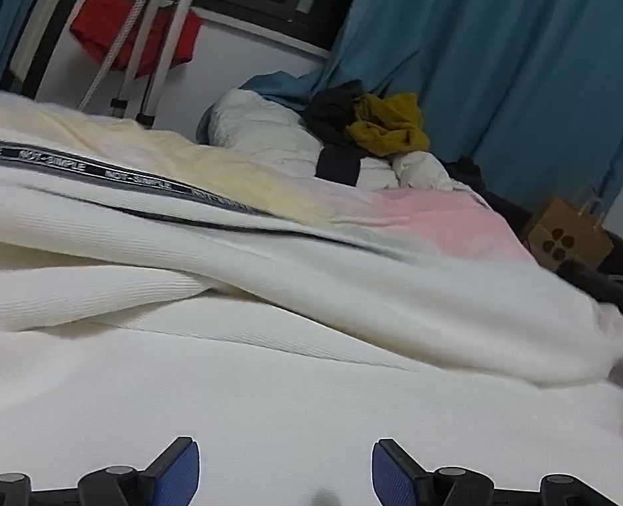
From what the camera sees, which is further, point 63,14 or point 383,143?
point 383,143

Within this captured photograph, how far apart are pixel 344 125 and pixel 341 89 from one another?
16.9cm

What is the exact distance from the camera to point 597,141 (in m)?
1.866

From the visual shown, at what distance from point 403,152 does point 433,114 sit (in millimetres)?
485

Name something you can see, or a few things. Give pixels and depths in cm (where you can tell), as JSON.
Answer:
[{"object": "brown paper bag", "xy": [569, 238], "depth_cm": 172.1}, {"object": "white ribbed-knit cloth garment", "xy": [256, 333]}]

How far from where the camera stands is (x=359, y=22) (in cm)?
152.1

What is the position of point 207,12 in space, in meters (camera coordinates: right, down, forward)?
(-0.354, -0.870, 1.592)

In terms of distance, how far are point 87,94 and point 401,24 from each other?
106.4 cm

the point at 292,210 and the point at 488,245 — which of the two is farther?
the point at 488,245

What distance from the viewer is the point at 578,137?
1.851 metres

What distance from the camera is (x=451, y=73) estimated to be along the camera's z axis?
172.0 centimetres

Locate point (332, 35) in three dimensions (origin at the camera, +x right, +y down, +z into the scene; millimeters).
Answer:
(85, -845, 1779)

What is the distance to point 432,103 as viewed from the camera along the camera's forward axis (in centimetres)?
175.2

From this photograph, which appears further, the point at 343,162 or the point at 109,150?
the point at 343,162

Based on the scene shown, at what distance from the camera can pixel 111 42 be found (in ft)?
4.468

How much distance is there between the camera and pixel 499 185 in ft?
6.265

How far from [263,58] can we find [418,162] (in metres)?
0.714

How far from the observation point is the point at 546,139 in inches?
72.66
